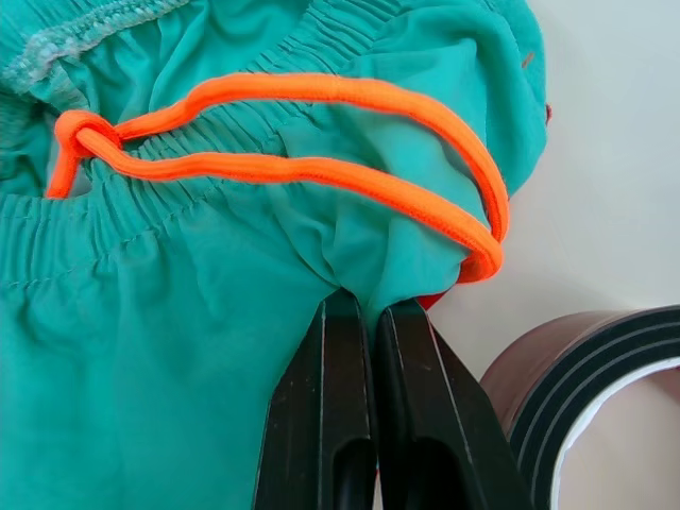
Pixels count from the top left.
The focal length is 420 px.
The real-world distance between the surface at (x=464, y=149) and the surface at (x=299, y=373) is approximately 5.5 centimetres.
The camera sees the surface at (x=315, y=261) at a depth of 9.5 centimetres.
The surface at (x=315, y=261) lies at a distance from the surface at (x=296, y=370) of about 3.3 centimetres.
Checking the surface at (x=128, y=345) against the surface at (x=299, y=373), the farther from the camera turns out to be the surface at (x=128, y=345).
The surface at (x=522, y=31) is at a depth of 10.9 centimetres.
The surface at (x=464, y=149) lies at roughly 8.5 centimetres from the camera.
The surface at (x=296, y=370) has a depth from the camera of 6.6 centimetres.
